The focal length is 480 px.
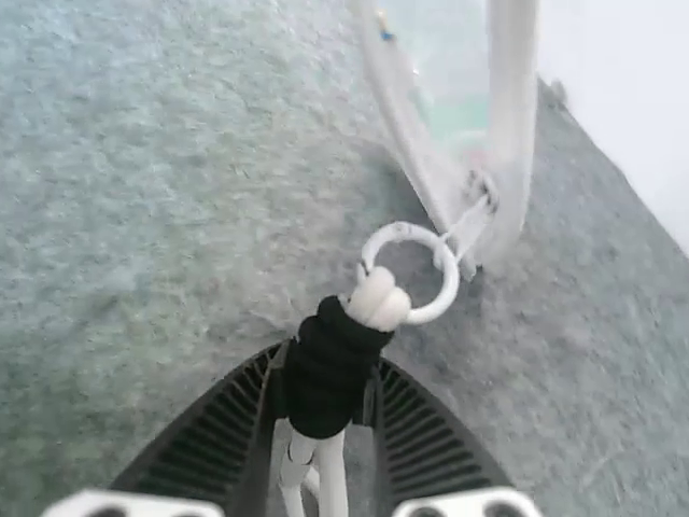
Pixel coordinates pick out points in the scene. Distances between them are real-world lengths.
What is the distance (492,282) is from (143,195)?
184mm

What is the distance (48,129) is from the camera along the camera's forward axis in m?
0.217

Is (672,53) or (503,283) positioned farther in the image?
(672,53)

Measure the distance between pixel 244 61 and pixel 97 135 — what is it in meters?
0.100

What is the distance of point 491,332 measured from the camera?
252mm

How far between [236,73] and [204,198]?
9.1cm

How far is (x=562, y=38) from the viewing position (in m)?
0.441

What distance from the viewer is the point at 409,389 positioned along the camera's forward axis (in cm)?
10.9

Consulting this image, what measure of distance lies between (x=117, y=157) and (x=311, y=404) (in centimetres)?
16.5

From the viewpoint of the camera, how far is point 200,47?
276mm

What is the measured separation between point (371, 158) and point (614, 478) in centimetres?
20.7

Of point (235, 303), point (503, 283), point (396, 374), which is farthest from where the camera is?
point (503, 283)

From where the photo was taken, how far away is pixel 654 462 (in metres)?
0.248

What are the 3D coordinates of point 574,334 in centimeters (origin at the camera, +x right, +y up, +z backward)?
(12.4, -4.2, -27.4)

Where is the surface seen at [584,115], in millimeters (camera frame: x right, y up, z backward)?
(201, 125, -427)

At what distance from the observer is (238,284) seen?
0.700 ft

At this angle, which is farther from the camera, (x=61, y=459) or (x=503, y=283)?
(x=503, y=283)

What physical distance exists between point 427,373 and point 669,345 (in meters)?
0.178

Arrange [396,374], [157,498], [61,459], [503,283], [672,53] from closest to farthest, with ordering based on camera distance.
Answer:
[157,498] < [396,374] < [61,459] < [503,283] < [672,53]

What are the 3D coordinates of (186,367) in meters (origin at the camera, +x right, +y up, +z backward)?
(-0.065, -0.042, -0.189)

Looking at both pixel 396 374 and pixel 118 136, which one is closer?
pixel 396 374

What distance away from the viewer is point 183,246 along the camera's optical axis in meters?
0.213

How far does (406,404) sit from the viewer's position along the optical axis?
0.339ft
